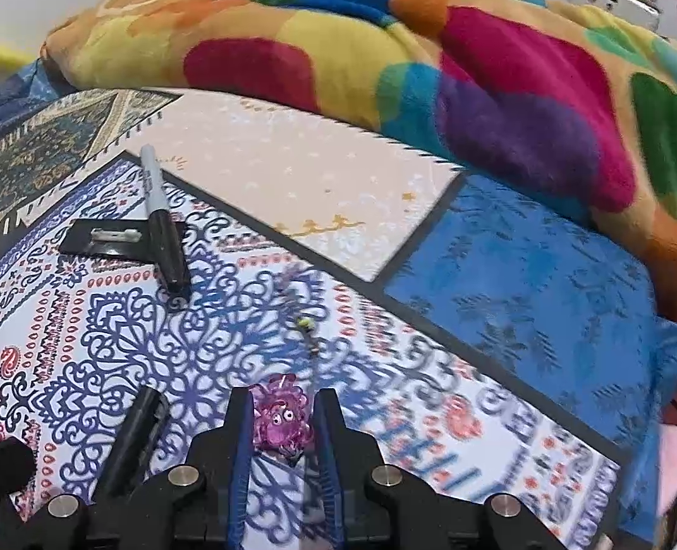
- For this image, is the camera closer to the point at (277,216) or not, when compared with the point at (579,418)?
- No
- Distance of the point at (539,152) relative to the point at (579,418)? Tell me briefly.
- Approximately 0.171 m.
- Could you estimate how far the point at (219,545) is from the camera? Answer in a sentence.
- It's 0.058 m away.
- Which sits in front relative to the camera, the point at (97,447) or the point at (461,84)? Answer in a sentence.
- The nearer one is the point at (97,447).
